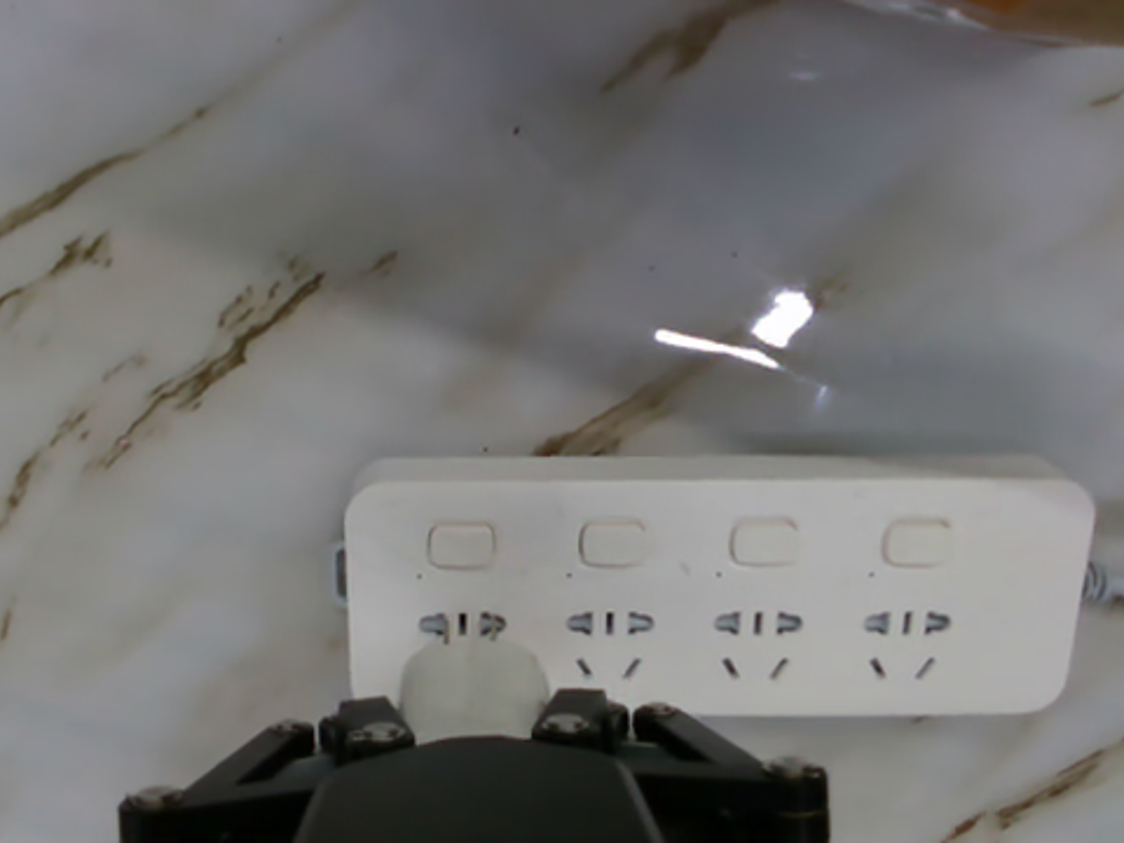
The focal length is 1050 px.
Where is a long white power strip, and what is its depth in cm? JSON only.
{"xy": [717, 584], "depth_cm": 29.9}
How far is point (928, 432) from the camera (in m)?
0.318
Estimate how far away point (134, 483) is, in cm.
31.9
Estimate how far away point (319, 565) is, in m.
0.328
